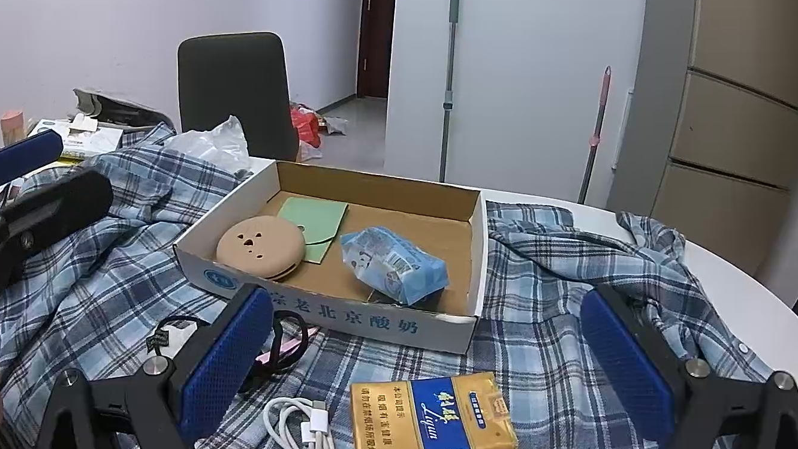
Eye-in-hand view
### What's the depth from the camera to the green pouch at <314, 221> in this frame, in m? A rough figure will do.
From where the picture was taken, the green pouch at <314, 221> is about 0.36 m away.

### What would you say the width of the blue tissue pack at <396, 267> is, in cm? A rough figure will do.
The width across the blue tissue pack at <396, 267> works out to 4 cm.

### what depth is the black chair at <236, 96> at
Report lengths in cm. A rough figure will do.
The depth of the black chair at <236, 96> is 101 cm.

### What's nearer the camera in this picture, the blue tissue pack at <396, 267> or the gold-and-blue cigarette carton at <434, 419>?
Out of the blue tissue pack at <396, 267> and the gold-and-blue cigarette carton at <434, 419>, closest to the camera is the gold-and-blue cigarette carton.

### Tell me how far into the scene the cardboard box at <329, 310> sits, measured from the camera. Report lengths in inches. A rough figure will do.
The cardboard box at <329, 310> appears at a camera distance of 9 in.

